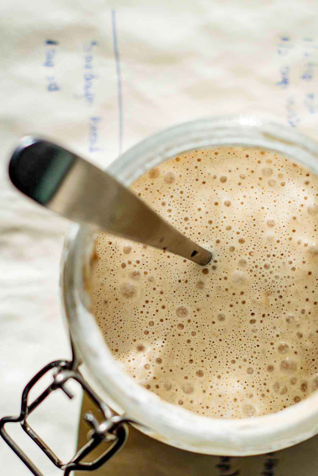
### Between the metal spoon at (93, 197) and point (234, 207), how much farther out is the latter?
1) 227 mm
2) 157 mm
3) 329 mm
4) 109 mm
4) 109 mm

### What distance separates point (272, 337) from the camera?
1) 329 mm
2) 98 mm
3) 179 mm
1) 329 mm

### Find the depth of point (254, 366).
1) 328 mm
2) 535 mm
1) 328 mm

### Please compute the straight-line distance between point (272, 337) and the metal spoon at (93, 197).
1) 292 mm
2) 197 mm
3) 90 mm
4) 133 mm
4) 133 mm

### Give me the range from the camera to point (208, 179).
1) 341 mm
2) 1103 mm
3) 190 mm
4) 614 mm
1) 341 mm

